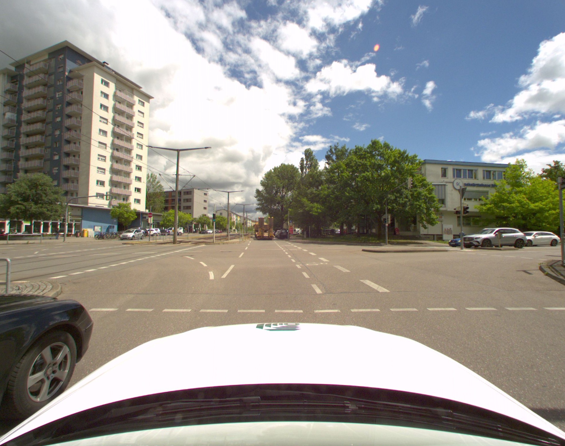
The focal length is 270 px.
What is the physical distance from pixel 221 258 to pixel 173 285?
21.8ft

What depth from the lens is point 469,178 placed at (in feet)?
121

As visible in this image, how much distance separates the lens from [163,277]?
799cm

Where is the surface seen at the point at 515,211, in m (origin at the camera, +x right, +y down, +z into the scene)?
(27.02, -1.33, 31.95)

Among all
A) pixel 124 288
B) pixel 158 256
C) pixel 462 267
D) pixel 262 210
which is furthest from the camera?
pixel 262 210

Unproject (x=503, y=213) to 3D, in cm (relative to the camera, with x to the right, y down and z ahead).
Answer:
(2648, -119, 3295)

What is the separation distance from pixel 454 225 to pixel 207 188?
29.0m

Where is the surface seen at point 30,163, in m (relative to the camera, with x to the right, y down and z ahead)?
(-56.31, -13.06, 57.29)

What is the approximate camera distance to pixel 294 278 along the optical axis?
8.07 m

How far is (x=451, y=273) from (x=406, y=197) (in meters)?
22.2

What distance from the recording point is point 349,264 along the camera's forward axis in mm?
10923

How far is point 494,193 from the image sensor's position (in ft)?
109

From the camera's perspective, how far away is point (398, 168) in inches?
1157

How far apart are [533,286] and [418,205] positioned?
2354 centimetres

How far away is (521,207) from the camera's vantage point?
31.5 m

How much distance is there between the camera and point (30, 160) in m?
60.0

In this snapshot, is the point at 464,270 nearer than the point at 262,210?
Yes

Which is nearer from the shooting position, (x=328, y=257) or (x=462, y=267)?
(x=462, y=267)

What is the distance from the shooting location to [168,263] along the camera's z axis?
38.2ft

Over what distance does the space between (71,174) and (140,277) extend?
6156cm

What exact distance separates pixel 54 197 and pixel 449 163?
179 feet

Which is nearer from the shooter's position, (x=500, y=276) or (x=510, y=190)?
(x=500, y=276)

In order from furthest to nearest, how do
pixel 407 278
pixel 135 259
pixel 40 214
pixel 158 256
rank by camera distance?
pixel 40 214 → pixel 158 256 → pixel 135 259 → pixel 407 278
